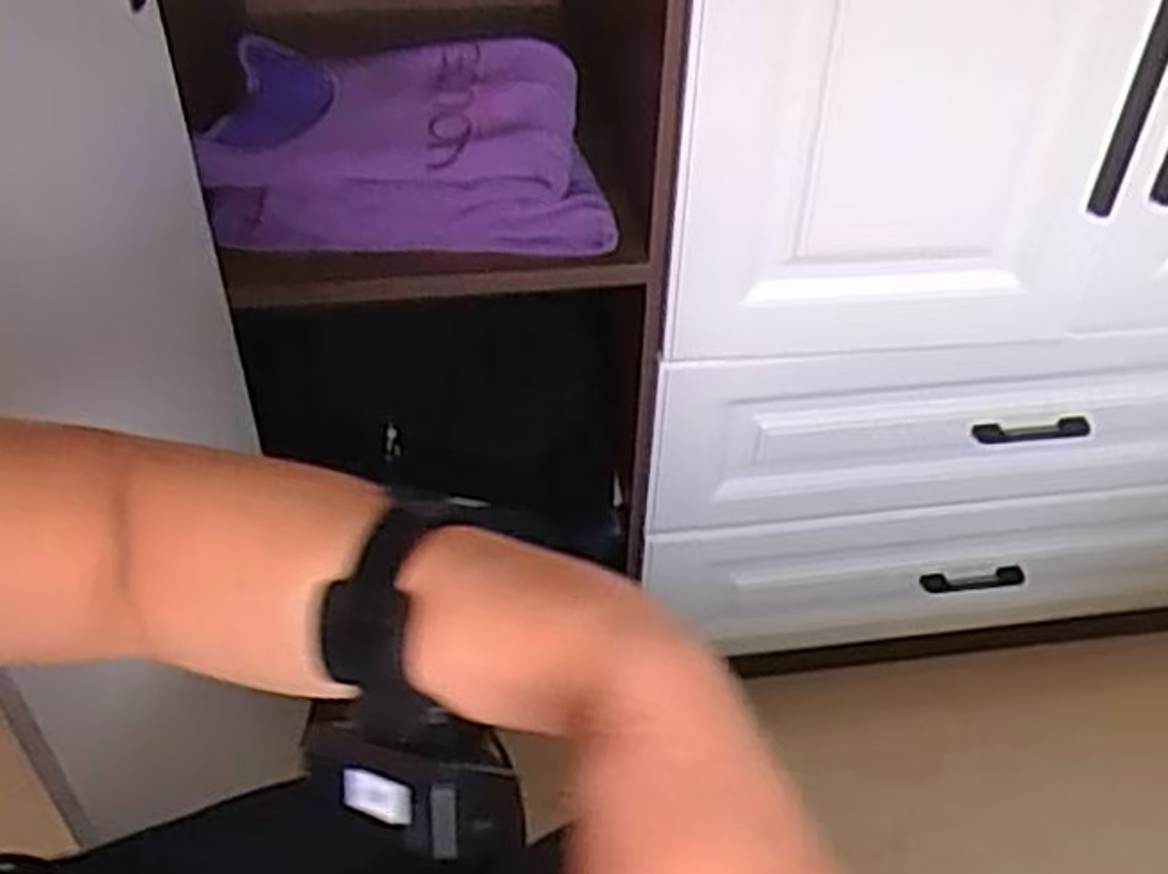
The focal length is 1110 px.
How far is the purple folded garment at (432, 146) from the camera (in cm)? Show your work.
Edge pixels: (194, 154), (587, 159)
Real size ≈ 32.0 cm
Apparent size = √((587 − 194)² + (159 − 154)²) = 393 px
Distance from the camera = focal length × real size / apparent size = 1110 × 32.0 / 393 = 90.4 cm
